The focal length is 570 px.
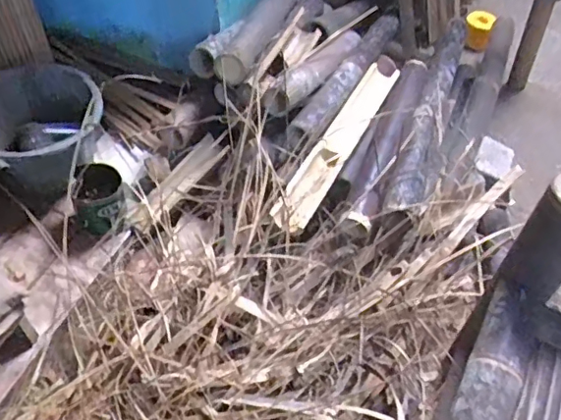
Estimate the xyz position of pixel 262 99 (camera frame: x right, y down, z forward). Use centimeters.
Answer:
(-3.3, -20.9, 107.3)

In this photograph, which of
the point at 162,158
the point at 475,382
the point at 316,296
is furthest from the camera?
the point at 162,158

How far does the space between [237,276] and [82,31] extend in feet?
2.242

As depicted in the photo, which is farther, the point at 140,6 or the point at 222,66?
the point at 140,6

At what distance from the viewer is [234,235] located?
98.7cm

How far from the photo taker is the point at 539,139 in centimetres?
139.9

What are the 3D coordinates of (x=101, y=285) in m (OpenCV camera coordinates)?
(-0.313, 0.132, 1.002)

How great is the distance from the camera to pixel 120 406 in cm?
89.6

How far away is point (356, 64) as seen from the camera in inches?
47.39

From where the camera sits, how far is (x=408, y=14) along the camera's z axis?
1.318m

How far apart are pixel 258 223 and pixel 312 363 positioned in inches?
10.20

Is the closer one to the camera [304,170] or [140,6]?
[304,170]

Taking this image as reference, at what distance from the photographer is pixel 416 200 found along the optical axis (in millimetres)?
1058

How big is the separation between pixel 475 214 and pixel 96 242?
0.700m

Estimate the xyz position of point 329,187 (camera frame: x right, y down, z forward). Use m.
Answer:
(0.092, -0.041, 1.060)

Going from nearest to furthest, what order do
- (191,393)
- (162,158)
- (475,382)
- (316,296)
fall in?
(475,382), (191,393), (316,296), (162,158)

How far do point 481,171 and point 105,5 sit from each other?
90.6 cm

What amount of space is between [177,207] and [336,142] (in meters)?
0.327

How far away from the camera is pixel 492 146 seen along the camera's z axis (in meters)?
1.295

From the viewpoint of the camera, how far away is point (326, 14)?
4.471ft

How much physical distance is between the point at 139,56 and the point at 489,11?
970mm

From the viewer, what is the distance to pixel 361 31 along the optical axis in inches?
49.61
